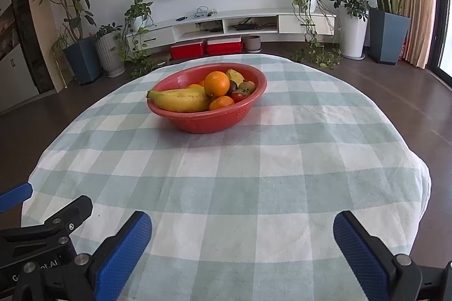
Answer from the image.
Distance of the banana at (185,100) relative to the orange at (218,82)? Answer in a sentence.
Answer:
The distance of the orange at (218,82) from the banana at (185,100) is about 5.2 cm.
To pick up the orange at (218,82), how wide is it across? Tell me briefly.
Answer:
The width of the orange at (218,82) is 3.8 cm.
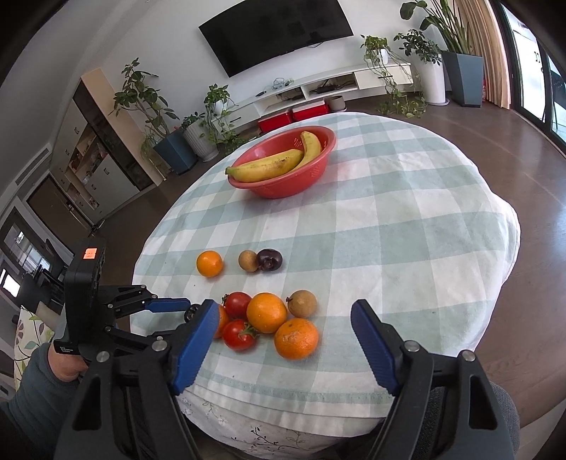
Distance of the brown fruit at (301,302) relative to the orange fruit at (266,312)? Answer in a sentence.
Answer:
The distance of the orange fruit at (266,312) from the brown fruit at (301,302) is about 3.3 cm.
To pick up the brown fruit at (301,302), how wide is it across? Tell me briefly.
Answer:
The width of the brown fruit at (301,302) is 2.7 cm.
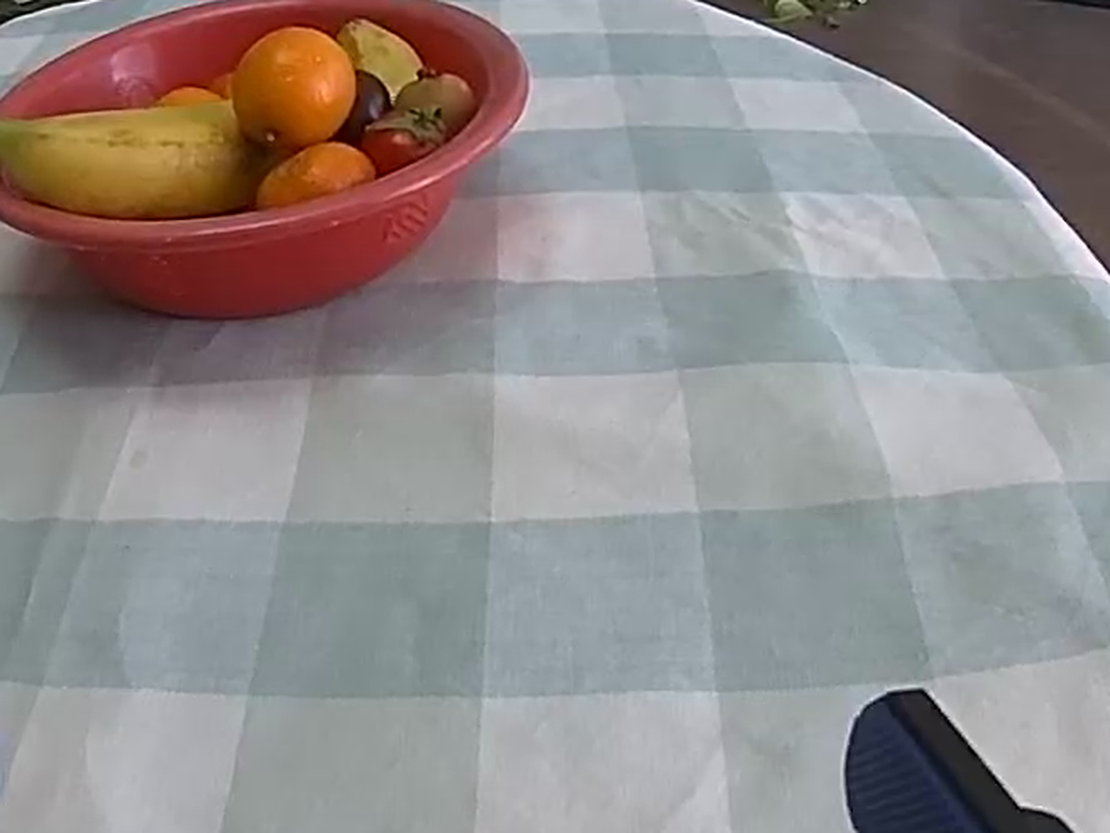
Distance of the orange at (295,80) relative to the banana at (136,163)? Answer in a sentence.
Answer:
The distance of the banana at (136,163) from the orange at (295,80) is about 5.4 cm.
